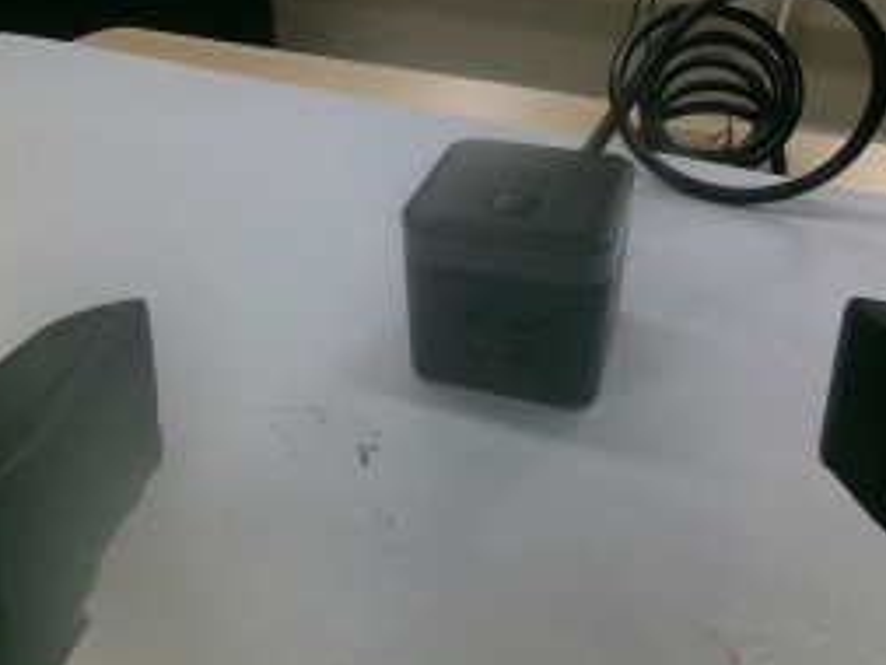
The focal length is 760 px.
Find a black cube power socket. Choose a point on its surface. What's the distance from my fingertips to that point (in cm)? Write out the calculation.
Where the fingertips would meet: pixel (482, 327), depth ≈ 11.2 cm
Black cube power socket: pixel (520, 208), depth ≈ 21.0 cm
Ahead = object depth - fingertip depth = 21.0 - 11.2 = 9.8 cm
Right of the fingertips ≈ 1.8 cm
Down from the fingertips ≈ -2.7 cm
Straight-line distance = sqrt(ahead^2 + right^2 + down^2) = sqrt(9.8^2 + 1.8^2 + (-2.7)^2) = 10.3 cm
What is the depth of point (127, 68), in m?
0.487
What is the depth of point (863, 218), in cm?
30.9
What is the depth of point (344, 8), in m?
1.673
